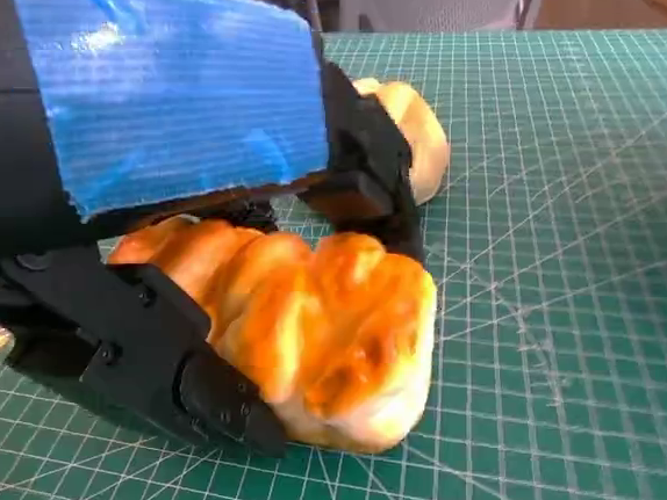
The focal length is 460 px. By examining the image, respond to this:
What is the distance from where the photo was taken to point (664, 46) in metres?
0.335

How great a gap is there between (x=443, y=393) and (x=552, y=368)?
40 mm

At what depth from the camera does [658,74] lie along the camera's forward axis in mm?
307

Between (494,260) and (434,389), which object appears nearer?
(434,389)

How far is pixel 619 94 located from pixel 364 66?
174 mm

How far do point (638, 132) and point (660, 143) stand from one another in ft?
0.045

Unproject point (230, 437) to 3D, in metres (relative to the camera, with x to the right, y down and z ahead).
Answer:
(-0.022, 0.040, 0.097)

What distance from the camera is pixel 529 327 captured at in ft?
0.557

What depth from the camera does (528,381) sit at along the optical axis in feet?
0.506

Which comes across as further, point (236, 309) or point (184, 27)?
point (236, 309)

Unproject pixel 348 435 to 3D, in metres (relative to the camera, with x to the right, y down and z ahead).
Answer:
(0.004, 0.047, 0.115)

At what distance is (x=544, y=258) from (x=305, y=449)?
0.127 metres

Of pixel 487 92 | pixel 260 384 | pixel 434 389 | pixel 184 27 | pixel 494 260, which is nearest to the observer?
pixel 184 27

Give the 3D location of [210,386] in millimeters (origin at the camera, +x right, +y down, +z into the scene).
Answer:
(-25, 28, 91)

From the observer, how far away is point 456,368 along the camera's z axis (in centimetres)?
15.9

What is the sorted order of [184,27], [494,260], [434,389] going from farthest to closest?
1. [494,260]
2. [434,389]
3. [184,27]

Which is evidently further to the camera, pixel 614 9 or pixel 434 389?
pixel 614 9

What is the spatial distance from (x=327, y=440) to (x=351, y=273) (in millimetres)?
45

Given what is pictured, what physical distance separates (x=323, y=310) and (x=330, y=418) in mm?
27

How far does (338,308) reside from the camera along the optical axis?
0.120 meters

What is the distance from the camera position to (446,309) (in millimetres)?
179

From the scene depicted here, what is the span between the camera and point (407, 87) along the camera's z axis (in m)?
0.224

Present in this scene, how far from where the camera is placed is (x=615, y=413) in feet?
0.472
